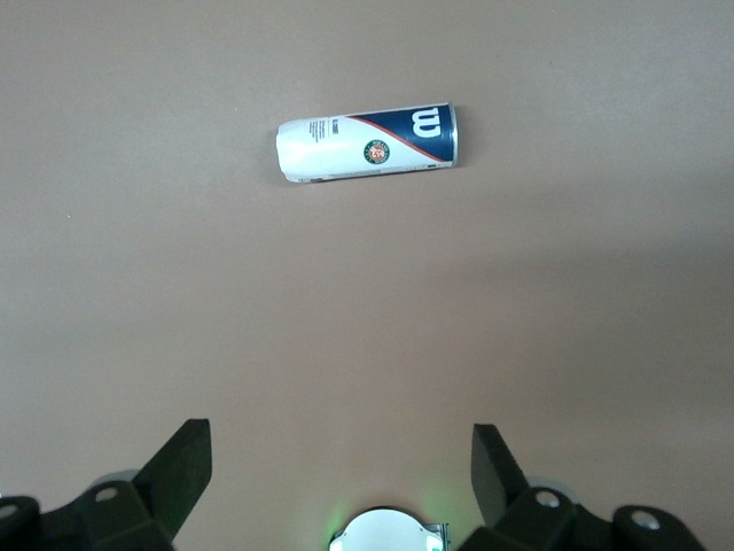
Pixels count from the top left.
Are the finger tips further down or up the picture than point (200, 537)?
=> Up.
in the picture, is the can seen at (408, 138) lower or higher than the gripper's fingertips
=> Higher.
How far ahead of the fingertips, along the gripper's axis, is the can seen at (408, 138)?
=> 36.1 cm.
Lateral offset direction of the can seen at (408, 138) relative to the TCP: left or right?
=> Right.
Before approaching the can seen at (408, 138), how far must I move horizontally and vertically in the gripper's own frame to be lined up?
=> 5.3 cm to the right, 19.3 cm up.
